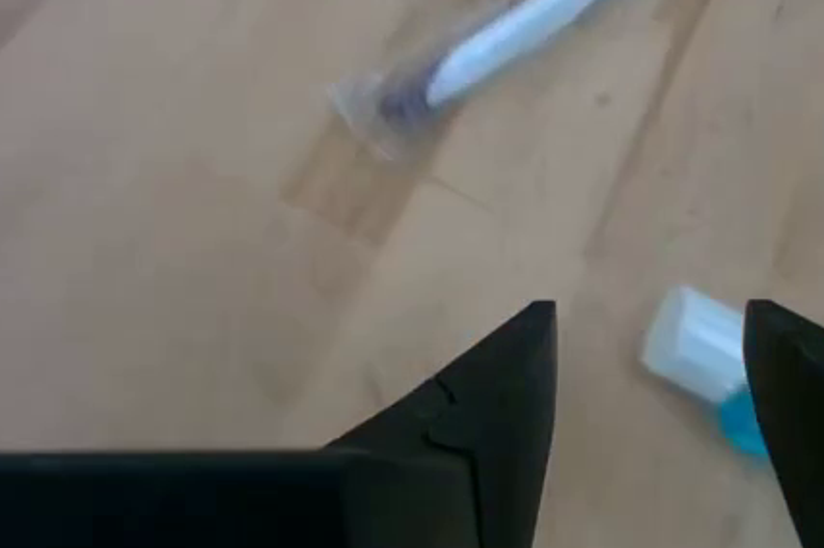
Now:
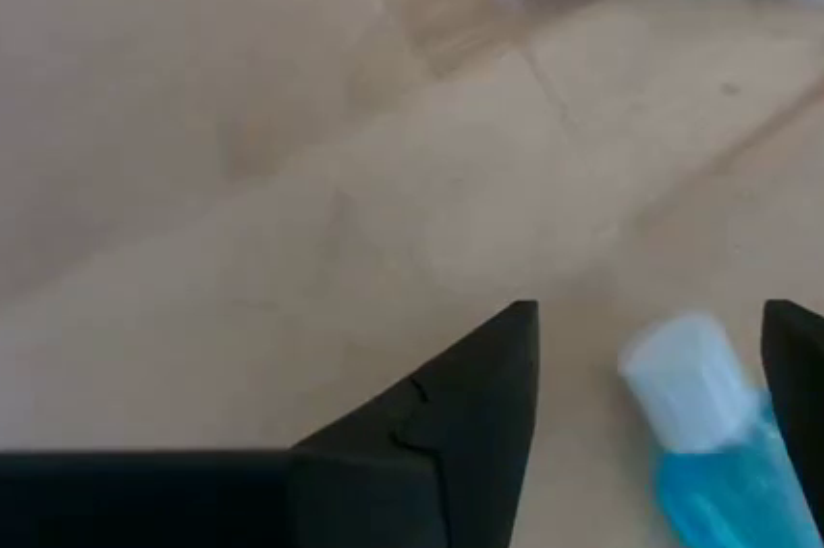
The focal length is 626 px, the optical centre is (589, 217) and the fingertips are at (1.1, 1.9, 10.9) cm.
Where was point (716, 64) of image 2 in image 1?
[580, 91]
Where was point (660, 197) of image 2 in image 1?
[601, 217]
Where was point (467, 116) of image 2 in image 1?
[419, 254]
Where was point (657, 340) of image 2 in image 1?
[659, 323]
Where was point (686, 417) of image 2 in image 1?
[710, 369]
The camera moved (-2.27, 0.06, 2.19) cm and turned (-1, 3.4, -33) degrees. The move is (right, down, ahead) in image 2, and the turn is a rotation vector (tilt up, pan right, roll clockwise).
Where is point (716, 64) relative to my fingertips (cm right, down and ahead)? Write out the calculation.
Same point in image 1: (580, 91)
Lens distortion: small
With the camera's turn undone = (580, 91) rotated by (1, -3.4, 33) degrees = (618, 85)
Shift in x = 618 - 716 = -98 px
Pixels from centre = 618 - 589 = 29 px
Depth = (focal length * move right - pixels from centre * move ahead) / shift = (626 * (-2.27) - 29 * 2.19) / (-98) = (-1421.02 - 63.51) / (-98) = -1484.53 / (-98) = 15.1 cm
Right of the camera = (x - centre x) * depth / focal length = (716 - 589) * 15.1 / 626 = 3.1 cm
Down from the camera = (y - centre y) * depth / focal length = (64 - 217) * 15.1 / 626 = -3.7 cm
From the fingertips = (right, down, depth) - fingertips = (3.1, -3.7, 15.1) - (1.1, 1.9, 10.9) = (2.0, -5.6, 4.2) cm
Between the fingers? no
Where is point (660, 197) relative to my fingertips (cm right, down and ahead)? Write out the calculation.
Same point in image 1: (601, 217)
Lens distortion: small
With the camera's turn undone = (601, 217) rotated by (1, -3.4, 33) degrees = (567, 203)
Shift in x = 567 - 660 = -93 px
Pixels from centre = 567 - 589 = -22 px
Depth = (focal length * move right - pixels from centre * move ahead) / shift = (626 * (-2.27) - (-22) * 2.19) / (-93) = (-1421.02 - (-48.18)) / (-93) = -1372.84 / (-93) = 14.8 cm
Right of the camera = (x - centre x) * depth / focal length = (660 - 589) * 14.8 / 626 = 1.7 cm
Down from the camera = (y - centre y) * depth / focal length = (197 - 217) * 14.8 / 626 = -0.5 cm
From the fingertips = (right, down, depth) - fingertips = (1.7, -0.5, 14.8) - (1.1, 1.9, 10.9) = (0.6, -2.4, 3.9) cm
Between the fingers? no
